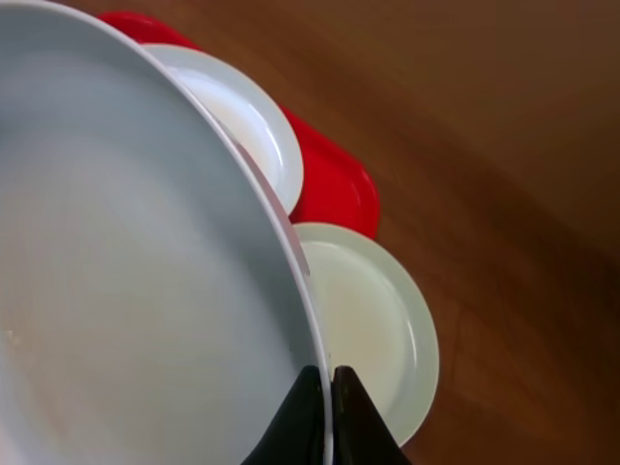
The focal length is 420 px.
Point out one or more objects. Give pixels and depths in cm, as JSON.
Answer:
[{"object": "red tray", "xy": [331, 169], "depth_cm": 43.0}]

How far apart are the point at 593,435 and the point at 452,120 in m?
0.442

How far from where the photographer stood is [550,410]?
453mm

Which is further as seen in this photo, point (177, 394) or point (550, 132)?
point (550, 132)

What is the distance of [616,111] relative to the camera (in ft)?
1.764

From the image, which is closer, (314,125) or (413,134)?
(314,125)

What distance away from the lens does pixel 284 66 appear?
1.503 feet

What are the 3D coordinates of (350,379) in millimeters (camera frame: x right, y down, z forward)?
(8, 29, 84)

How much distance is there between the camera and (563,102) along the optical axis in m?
0.547

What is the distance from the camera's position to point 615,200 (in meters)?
0.651

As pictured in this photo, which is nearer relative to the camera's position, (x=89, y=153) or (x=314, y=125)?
(x=89, y=153)

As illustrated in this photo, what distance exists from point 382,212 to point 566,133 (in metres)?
0.344

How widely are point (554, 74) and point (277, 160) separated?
397 millimetres

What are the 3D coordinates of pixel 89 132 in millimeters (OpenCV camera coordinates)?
(-68, -31, 132)

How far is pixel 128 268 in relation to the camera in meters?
0.134

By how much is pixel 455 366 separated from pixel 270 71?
0.355m

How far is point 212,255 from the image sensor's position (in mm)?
125

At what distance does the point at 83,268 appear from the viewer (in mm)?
139
